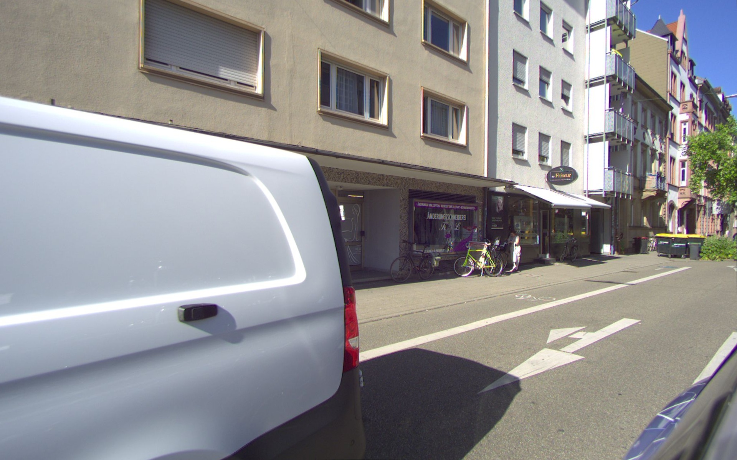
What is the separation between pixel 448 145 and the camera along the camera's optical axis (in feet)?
40.3

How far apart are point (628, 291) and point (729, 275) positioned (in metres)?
6.81

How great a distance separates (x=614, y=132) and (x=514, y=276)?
467 inches

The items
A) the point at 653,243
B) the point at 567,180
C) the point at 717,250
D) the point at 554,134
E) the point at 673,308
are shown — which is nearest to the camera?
the point at 673,308

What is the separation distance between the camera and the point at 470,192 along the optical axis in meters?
13.1

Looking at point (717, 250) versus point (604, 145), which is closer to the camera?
point (604, 145)

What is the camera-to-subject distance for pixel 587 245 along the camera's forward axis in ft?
64.5

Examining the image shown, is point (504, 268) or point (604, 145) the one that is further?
point (604, 145)

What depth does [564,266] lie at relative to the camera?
49.8 ft

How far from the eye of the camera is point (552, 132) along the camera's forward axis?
670 inches

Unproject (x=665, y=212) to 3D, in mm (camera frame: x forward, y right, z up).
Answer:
(29885, 23674, 1014)

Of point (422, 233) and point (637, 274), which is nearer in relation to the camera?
point (422, 233)

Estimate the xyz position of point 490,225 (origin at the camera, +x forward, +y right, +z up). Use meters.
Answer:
(13.76, 4.59, 0.00)

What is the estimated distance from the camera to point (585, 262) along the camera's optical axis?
16.9 m

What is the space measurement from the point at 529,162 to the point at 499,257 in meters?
5.48

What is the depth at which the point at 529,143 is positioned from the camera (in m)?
15.8

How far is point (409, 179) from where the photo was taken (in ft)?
36.6

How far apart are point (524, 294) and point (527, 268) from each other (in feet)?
17.9

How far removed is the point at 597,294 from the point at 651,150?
24.4m

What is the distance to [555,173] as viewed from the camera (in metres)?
16.6

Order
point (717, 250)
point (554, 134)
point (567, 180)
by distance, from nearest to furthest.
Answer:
point (567, 180) → point (554, 134) → point (717, 250)

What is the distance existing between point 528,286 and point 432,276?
2.64 metres

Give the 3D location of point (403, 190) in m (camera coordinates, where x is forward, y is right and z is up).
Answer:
(10.97, 1.14, 0.97)
